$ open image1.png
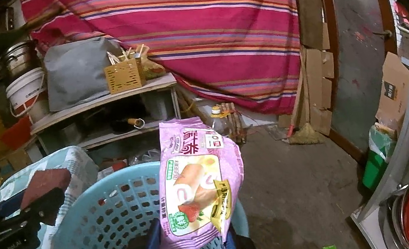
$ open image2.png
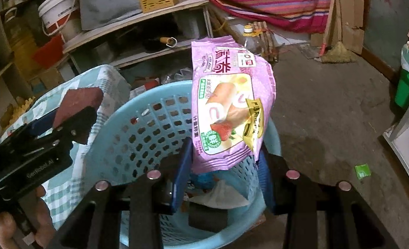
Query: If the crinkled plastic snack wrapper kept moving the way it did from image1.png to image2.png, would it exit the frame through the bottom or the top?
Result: The top
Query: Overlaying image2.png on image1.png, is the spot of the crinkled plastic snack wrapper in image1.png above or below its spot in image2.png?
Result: Below
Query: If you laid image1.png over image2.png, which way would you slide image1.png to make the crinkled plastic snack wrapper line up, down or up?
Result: Up
